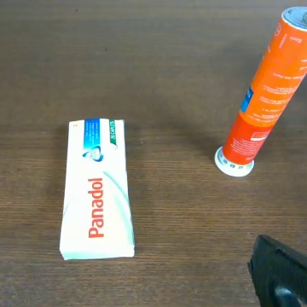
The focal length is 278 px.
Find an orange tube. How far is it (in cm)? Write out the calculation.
Pixel: (269, 85)
Opposite edges: (252, 79), (289, 101)
Size in the image = √((289 - 252)² + (101 - 79)²) = 43 px
Actual size ≈ 2.8 cm
Distance from the camera = focal length × actual size / size in the image = 278 × 2.8 / 43 = 18.1 cm
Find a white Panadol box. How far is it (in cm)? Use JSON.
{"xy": [96, 190], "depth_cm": 21.2}
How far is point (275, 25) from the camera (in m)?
0.418
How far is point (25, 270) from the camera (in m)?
0.203
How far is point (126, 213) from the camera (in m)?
0.203
